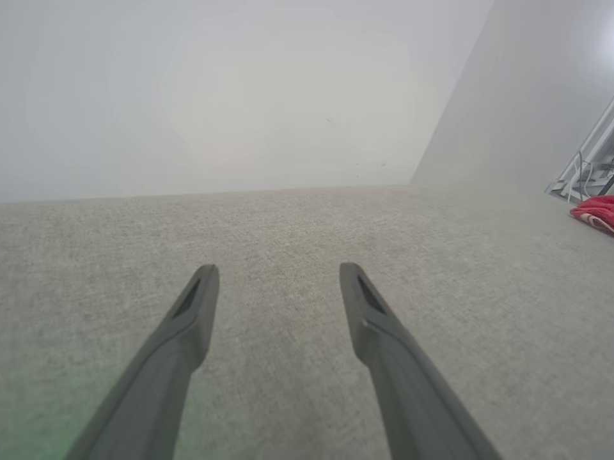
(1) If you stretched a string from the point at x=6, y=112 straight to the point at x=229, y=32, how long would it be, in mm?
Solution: Approx. 210 millimetres
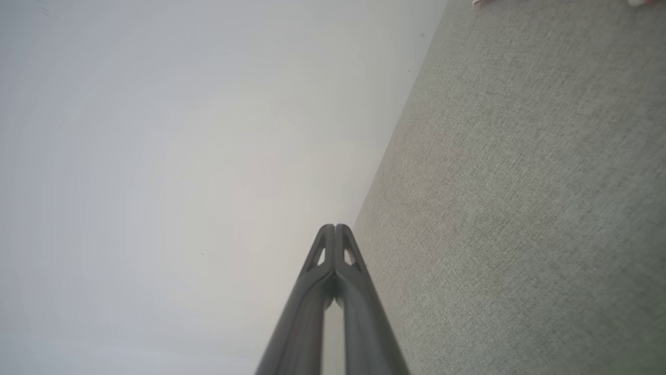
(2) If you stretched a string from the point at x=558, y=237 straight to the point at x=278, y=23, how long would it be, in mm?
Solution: Approx. 476 millimetres
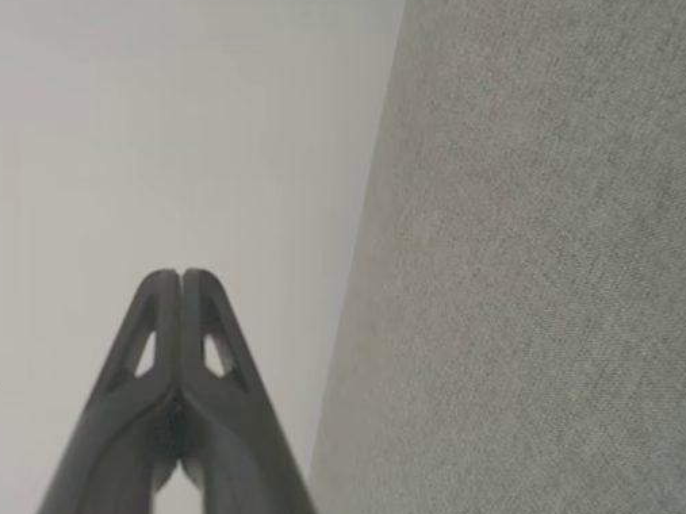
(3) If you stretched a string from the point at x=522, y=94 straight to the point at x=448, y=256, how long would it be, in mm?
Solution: Approx. 83 millimetres
